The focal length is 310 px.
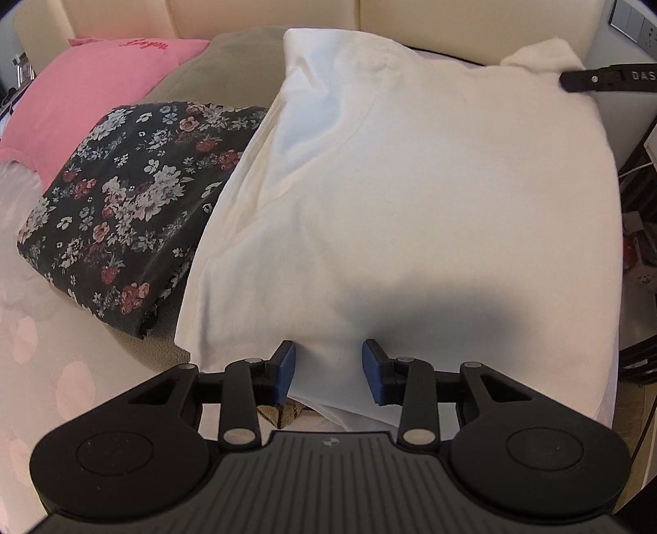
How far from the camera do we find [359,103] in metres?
0.171

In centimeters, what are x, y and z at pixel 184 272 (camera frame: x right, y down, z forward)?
(-10.1, -0.2, 19.8)

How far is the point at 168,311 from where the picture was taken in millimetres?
191

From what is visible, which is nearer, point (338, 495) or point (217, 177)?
point (338, 495)

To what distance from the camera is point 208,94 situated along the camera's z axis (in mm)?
308

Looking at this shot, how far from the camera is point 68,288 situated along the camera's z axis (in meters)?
0.185

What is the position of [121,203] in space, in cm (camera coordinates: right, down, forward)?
(-18.1, -6.2, 21.8)

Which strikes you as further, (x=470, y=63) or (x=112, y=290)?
(x=470, y=63)

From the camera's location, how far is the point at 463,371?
0.088 m

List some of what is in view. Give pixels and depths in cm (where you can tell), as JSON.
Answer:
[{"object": "pink garment", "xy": [95, 95], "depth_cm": 33.6}, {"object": "folded dark floral garment", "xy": [132, 206], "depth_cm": 21.6}, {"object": "white shirt", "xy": [411, 197]}]

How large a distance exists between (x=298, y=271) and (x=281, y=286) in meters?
0.010

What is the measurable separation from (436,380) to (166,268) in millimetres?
180

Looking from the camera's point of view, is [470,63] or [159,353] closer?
[159,353]

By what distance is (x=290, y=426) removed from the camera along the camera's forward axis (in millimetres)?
191

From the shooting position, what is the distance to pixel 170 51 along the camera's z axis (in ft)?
1.216

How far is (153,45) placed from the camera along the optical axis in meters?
0.365

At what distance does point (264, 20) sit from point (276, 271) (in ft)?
2.277
